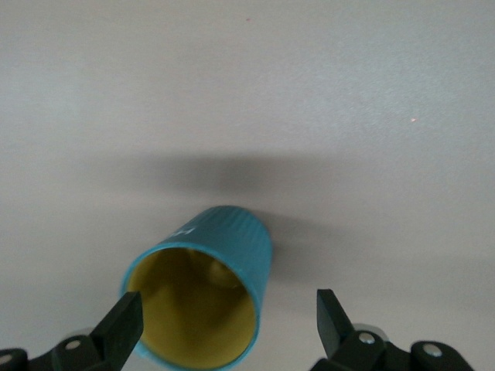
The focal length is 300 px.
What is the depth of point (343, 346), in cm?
10.1
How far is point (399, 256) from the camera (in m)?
0.233
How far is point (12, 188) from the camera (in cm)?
28.4
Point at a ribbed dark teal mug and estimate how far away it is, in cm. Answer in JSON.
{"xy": [199, 281], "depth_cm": 25.4}
